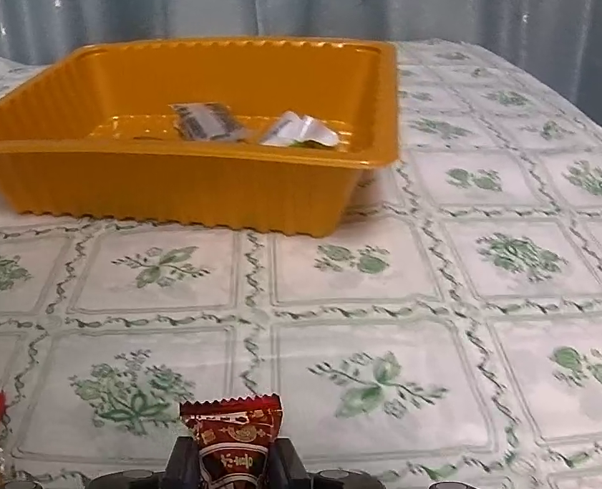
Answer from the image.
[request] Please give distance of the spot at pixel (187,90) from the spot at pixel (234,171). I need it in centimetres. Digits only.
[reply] 20.4
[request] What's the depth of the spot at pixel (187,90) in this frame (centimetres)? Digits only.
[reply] 43.6
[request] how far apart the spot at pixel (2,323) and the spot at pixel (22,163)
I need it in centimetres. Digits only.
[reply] 10.1
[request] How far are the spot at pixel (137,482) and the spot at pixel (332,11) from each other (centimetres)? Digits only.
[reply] 80.0
